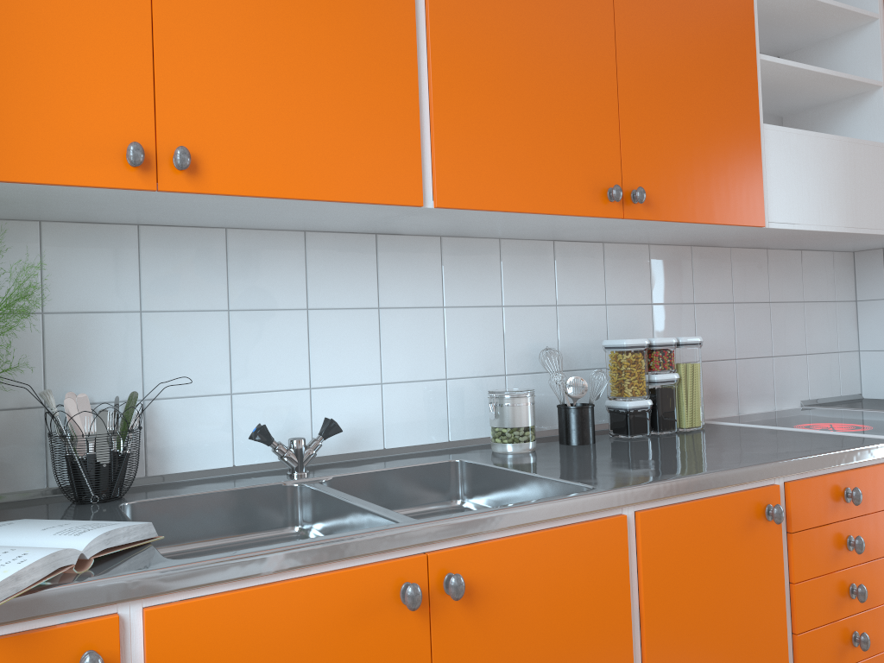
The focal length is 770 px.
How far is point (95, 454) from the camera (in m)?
1.45
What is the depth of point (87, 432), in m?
1.50
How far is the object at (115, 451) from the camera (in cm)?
148.8
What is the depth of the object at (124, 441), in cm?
150.6
